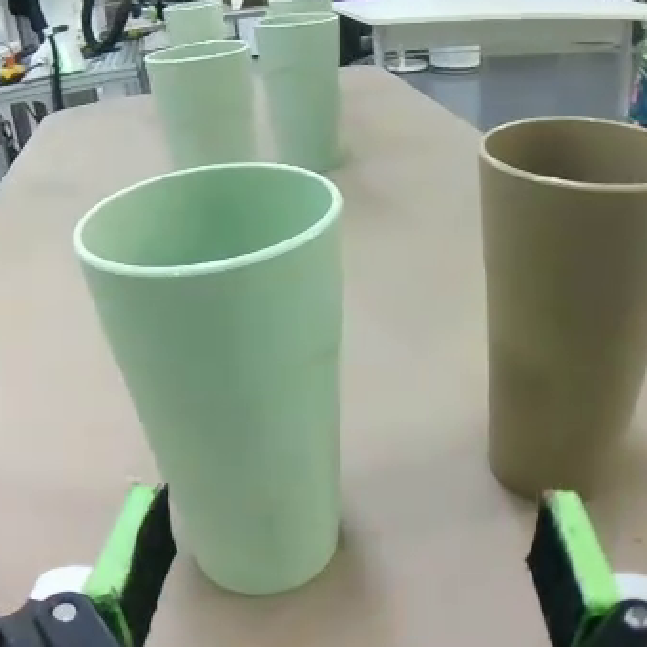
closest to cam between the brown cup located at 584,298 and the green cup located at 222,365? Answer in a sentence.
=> The closer one is the green cup.
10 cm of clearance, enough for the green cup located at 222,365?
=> Yes.
